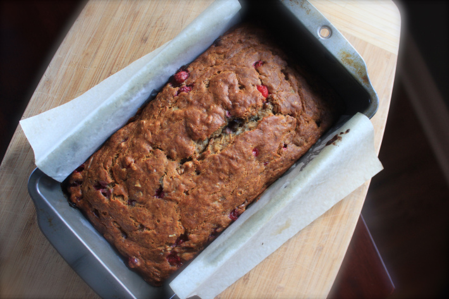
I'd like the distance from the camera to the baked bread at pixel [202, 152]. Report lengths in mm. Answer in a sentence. The distance between the lens and the baked bread at pixel [202, 152] is 295mm.
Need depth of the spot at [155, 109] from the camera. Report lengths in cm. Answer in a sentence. In camera coordinates, the spot at [155, 109] has a depth of 30.3cm.
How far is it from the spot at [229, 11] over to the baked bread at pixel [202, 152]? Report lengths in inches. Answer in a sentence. A straight line from the spot at [229, 11] to the baked bread at pixel [202, 152] would be 4.7in long.
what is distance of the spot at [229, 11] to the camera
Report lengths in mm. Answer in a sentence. Seen from the camera, the spot at [229, 11] lies at a depth of 309mm.
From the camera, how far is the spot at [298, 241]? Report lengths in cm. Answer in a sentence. Looking through the camera, the spot at [298, 241] is about 34.2cm away.
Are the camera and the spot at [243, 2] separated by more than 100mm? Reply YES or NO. YES
